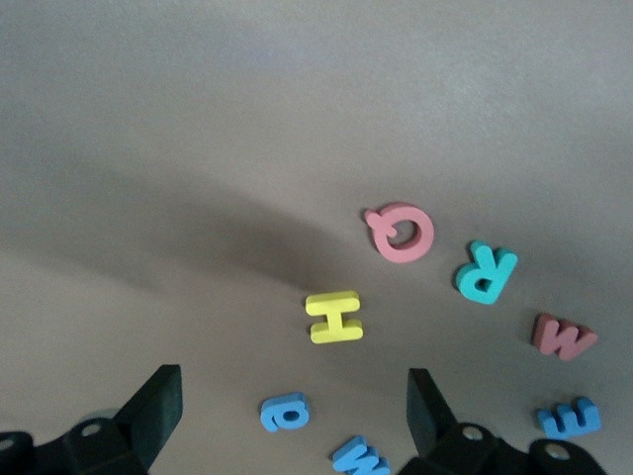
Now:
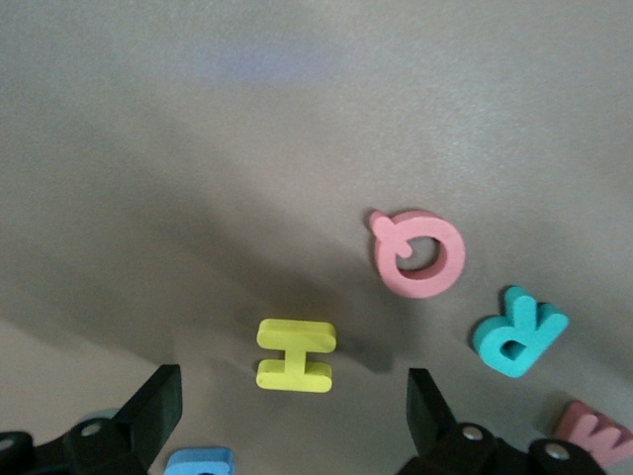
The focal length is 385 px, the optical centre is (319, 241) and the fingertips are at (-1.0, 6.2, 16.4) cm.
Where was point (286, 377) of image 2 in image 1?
[330, 333]
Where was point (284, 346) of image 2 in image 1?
[325, 312]
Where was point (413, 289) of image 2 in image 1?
[404, 256]
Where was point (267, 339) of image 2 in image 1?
[313, 309]
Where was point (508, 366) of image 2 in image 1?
[484, 297]
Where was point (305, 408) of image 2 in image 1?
[347, 354]
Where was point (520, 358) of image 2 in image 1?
[491, 290]
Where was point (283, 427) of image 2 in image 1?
[335, 369]
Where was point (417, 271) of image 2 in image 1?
[405, 243]
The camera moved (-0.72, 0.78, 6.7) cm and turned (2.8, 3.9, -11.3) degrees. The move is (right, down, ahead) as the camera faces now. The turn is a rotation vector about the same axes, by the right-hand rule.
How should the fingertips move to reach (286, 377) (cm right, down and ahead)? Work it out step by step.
Match in image 1: (330, 333)
Lens distortion: small
Corrected for the turn = (330, 333) rotated by (-2.8, -3.9, 11.3) degrees = (284, 351)
Disparity in y = 351 - 377 = -26 px
Pixels from centre = 351 - 241 = 110 px
Depth = (focal length * move down - pixels from centre * move ahead) / disparity = (385 * 0.78 - 110 * 6.7) / (-26) = (300.3 - 737) / (-26) = -436.7 / (-26) = 16.8 cm
Right of the camera = (x - centre x) * depth / focal length = (286 - 319) * 16.8 / 385 = -1.4 cm
Down from the camera = (y - centre y) * depth / focal length = (377 - 241) * 16.8 / 385 = 5.9 cm
From the fingertips = (right, down, depth) - fingertips = (-1.4, 5.9, 16.8) - (-1.0, 6.2, 16.4) = (-0.4, -0.3, 0.4) cm
Between the fingers? yes
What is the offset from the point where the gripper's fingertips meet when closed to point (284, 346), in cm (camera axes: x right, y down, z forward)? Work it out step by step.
Match in image 1: (325, 312)
Lens distortion: small, but there's too little parallax to triangulate reliably
Depth: about 15.3 cm
Right of the camera = (x - centre x) * depth / focal length = (284 - 319) * 15.3 / 385 = -1.4 cm
Down from the camera = (y - centre y) * depth / focal length = (346 - 241) * 15.3 / 385 = 4.2 cm
From the fingertips = (right, down, depth) - fingertips = (-1.4, 4.2, 15.3) - (-1.0, 6.2, 16.4) = (-0.4, -2.0, -1.1) cm
Between the fingers? no
